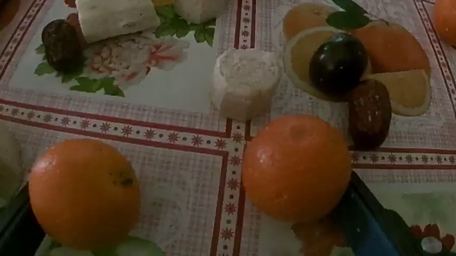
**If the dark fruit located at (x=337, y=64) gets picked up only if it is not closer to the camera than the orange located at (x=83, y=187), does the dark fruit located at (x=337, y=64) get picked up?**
yes

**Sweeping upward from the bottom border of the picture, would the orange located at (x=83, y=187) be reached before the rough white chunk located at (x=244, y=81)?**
yes

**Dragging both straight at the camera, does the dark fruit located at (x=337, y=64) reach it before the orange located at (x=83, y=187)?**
no

